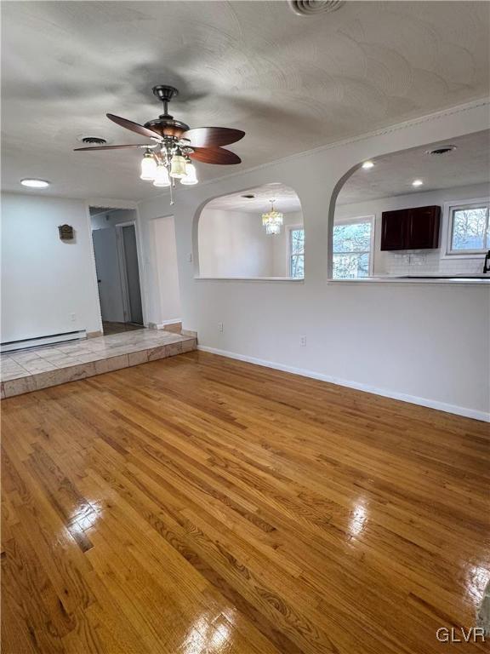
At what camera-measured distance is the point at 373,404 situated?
123 inches

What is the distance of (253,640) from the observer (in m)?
1.22

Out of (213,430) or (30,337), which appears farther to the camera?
(30,337)

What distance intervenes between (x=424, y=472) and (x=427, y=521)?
1.47 ft

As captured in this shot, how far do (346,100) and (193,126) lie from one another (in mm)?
1187

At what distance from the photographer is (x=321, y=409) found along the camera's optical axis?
3070mm

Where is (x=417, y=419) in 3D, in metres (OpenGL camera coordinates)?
(1.46, -0.78, -2.81)

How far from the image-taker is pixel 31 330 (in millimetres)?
5035

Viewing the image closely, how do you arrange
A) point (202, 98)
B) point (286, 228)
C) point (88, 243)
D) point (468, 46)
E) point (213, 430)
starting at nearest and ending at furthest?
point (468, 46), point (202, 98), point (213, 430), point (88, 243), point (286, 228)

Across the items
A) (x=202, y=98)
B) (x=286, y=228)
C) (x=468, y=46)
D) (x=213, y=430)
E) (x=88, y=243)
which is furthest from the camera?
(x=286, y=228)

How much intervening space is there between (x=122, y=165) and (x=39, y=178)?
49.1 inches

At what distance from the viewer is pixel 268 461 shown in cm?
229

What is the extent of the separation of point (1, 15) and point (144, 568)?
8.23 ft

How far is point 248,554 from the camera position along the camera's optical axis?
1.58m

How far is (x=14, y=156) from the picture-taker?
10.6ft

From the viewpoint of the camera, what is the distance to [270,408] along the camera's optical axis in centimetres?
313

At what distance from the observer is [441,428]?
265 cm

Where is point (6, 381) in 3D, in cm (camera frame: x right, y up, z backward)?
(-256, -58, -357)

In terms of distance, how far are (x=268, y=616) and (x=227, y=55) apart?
103 inches

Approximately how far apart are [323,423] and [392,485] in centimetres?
83

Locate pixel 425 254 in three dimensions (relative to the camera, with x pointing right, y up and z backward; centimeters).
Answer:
(322, 130, -593)

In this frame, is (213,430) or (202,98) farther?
(213,430)

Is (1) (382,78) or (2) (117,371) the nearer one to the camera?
(1) (382,78)
